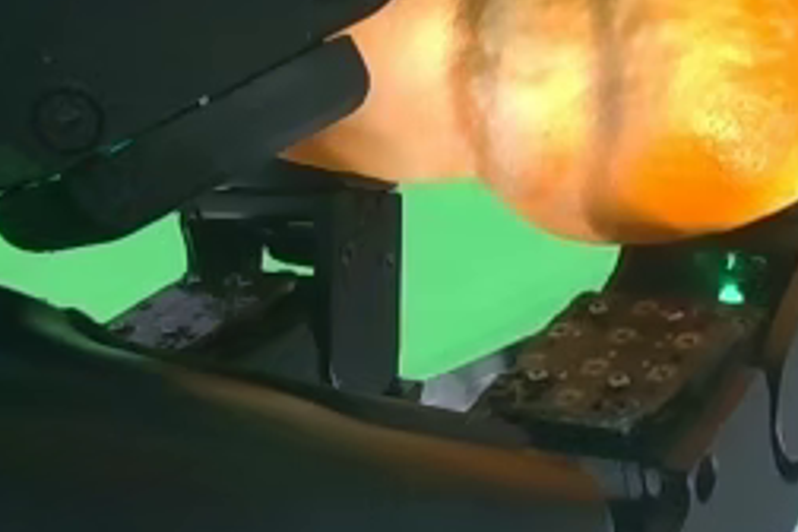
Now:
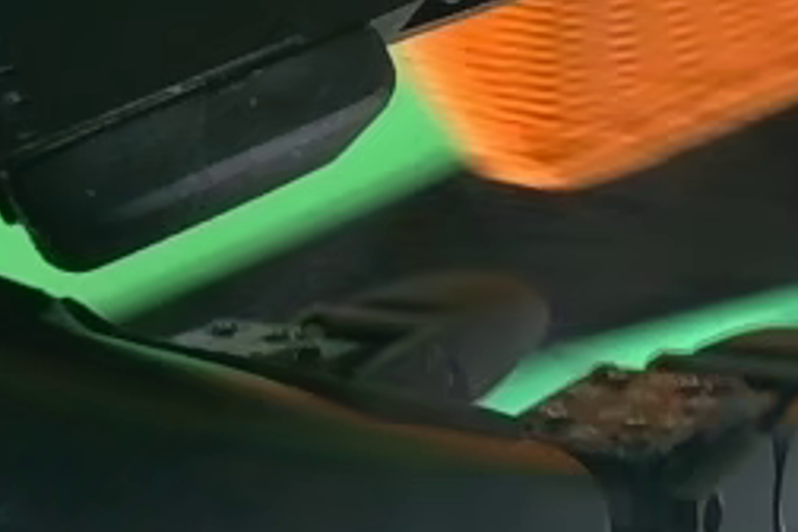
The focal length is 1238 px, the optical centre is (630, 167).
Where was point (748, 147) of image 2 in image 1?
out of view
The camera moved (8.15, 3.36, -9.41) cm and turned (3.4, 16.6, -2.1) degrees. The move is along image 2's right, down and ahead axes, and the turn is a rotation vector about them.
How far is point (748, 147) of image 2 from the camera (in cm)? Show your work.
Same point in image 1: out of view, so can't triangulate
Depth by eye: about 87.3 cm
